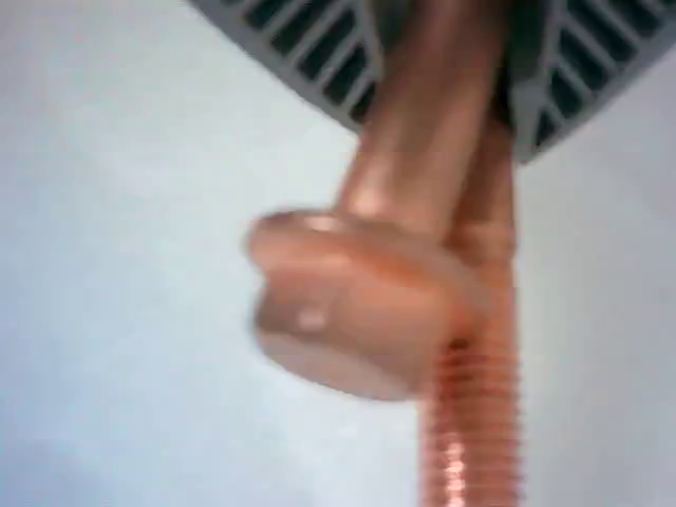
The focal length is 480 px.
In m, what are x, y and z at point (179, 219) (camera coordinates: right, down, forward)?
(-0.047, -0.010, 0.141)

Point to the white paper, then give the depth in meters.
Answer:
[107, 211], 0.137 meters

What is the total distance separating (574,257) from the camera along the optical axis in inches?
6.76

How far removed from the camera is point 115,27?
11.4 centimetres

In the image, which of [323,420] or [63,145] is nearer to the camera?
[63,145]

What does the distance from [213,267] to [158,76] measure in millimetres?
59

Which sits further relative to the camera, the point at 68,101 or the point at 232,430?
the point at 232,430

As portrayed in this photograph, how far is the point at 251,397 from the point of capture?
7.29 inches

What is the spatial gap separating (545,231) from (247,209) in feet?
0.329

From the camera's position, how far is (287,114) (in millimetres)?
130

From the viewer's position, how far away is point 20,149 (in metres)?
0.125

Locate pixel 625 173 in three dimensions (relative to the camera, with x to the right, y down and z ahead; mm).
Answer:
(94, -26, 156)

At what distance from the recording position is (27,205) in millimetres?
133

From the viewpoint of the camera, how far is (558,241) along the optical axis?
16.7 cm

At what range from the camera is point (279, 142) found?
134 millimetres

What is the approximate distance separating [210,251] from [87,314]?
46 millimetres

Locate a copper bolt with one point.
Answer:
(359,306)

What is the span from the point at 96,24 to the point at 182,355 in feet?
0.348
